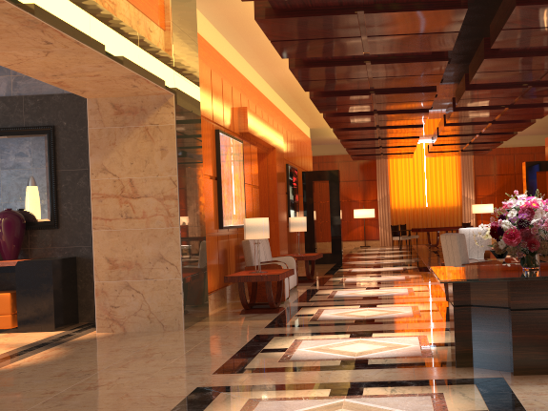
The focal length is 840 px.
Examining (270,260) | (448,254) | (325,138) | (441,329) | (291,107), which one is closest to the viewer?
(441,329)

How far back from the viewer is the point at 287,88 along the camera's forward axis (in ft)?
62.6

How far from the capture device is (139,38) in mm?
8661

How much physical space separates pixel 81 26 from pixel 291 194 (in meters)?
14.1

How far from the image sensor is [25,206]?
11.3 metres

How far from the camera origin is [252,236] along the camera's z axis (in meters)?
11.2

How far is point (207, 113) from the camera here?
39.1 feet

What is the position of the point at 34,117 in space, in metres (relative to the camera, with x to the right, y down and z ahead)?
(-3.08, -1.13, 11.30)

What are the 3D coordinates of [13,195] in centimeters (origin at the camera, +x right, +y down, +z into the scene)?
(-335, -12, 1129)

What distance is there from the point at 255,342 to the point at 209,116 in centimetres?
440

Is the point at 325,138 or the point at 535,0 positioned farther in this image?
the point at 325,138

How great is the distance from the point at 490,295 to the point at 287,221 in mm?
14021

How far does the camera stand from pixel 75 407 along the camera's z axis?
5948mm

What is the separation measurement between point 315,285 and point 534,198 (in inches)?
355

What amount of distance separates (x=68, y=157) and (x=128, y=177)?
1.56m

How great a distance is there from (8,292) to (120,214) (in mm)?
1872

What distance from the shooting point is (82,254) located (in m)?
11.2

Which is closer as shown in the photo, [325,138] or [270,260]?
[270,260]

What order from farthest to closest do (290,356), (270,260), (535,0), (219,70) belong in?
(270,260) > (219,70) > (535,0) > (290,356)

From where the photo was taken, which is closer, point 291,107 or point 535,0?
point 535,0

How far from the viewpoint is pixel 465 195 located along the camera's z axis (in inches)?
1303

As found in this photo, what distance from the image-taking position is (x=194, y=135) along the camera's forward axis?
428 inches

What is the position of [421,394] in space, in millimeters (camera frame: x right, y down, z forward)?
(1011, 1294, 5706)
